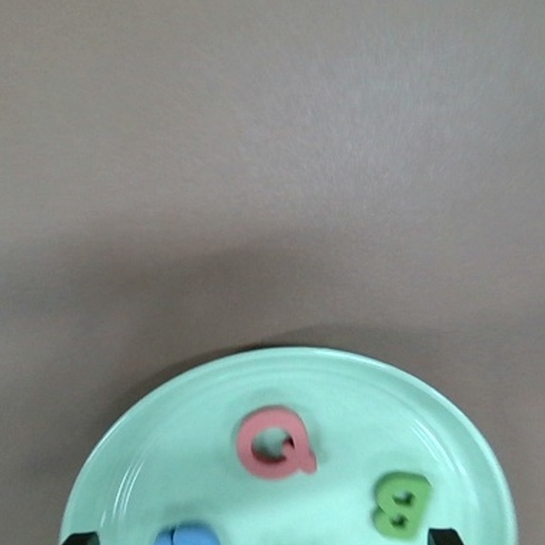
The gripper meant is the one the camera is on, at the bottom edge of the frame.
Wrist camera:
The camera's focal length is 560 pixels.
- How far does the TCP still need to travel forward to reach the level of the pale mint plate at pixel <165, 471>? A rough figure will do.
- The pale mint plate at pixel <165, 471>: 86 millimeters.
- What lateral correction lines the TCP up with the pale mint plate at pixel <165, 471>? A rough figure will do.
- About 50 millimeters to the left.
